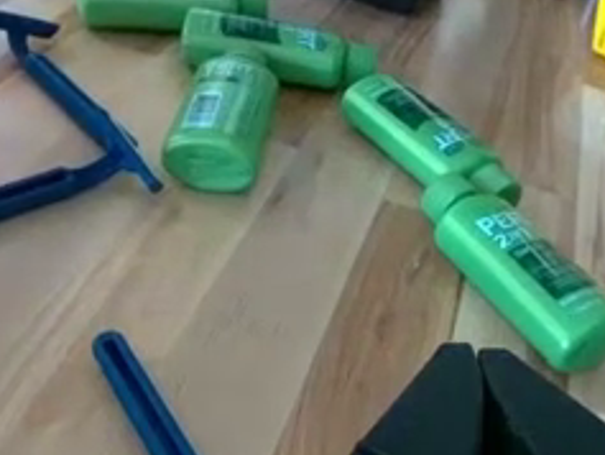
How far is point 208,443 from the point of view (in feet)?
0.819

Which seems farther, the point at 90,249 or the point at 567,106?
the point at 567,106

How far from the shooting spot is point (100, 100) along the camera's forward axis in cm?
39.8

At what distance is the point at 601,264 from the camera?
359 mm

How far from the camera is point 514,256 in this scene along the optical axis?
31.0 cm

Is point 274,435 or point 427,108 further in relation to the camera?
point 427,108

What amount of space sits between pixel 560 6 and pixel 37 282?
495 mm

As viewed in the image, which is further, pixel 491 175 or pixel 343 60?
pixel 343 60

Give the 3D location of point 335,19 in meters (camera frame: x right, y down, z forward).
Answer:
(0.023, -0.132, 0.531)

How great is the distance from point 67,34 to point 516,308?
277 millimetres

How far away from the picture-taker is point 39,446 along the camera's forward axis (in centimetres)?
24.1

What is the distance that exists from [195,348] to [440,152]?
0.500 feet

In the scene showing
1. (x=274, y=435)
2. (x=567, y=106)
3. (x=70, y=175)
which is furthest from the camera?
(x=567, y=106)

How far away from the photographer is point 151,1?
1.474ft

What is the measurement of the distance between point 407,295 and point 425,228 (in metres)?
0.048

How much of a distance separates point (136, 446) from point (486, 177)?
192 millimetres

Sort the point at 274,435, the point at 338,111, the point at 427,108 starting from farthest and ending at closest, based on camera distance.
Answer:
the point at 338,111
the point at 427,108
the point at 274,435

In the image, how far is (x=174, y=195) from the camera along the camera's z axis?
13.67 inches

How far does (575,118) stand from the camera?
477 mm

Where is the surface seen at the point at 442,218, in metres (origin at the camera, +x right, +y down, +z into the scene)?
(0.058, -0.004, 0.332)

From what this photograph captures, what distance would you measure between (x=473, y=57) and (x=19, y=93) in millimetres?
274

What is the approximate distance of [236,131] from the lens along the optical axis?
0.347m

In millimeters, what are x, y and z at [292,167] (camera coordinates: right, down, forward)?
(-3, -27, 379)
